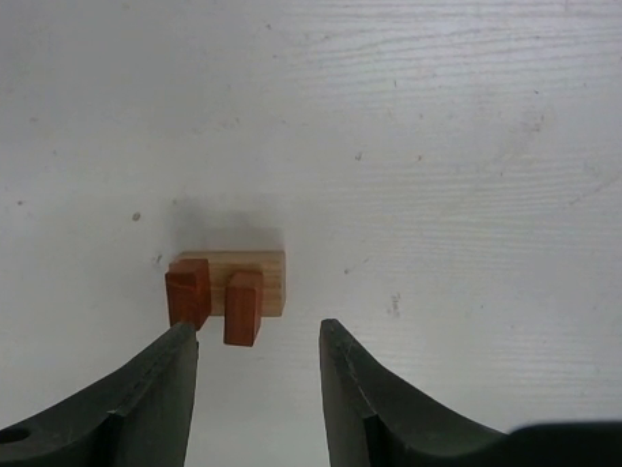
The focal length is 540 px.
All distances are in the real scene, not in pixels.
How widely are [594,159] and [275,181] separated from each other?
0.17m

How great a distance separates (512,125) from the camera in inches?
11.40

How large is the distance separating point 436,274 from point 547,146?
8.8 cm

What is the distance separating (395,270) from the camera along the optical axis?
306 mm

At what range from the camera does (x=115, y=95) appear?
11.49 inches

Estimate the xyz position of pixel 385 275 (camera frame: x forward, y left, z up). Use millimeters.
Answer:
(307, -42, -24)

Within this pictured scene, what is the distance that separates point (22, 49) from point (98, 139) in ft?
0.21

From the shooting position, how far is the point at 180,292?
9.81 inches

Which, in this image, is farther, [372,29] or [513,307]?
[513,307]

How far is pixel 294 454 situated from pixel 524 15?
0.910 feet

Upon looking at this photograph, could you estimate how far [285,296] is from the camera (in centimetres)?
30.3

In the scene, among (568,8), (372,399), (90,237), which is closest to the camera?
(372,399)

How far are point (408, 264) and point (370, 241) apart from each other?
25 mm

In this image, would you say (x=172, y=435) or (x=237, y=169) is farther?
(x=237, y=169)

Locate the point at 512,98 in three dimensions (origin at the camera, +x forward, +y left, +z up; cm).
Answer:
(28.7, -10.3, 6.9)

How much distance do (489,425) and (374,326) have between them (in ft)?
0.31

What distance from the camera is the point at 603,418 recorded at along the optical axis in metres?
0.32

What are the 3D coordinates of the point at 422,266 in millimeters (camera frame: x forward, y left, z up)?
(305, -62, -19)

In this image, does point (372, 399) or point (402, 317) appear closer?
point (372, 399)

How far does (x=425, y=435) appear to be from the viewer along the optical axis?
7.1cm

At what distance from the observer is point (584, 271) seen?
0.30 meters

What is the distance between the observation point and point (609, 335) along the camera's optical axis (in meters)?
0.31

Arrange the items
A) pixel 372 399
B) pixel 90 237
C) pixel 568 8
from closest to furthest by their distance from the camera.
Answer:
1. pixel 372 399
2. pixel 568 8
3. pixel 90 237
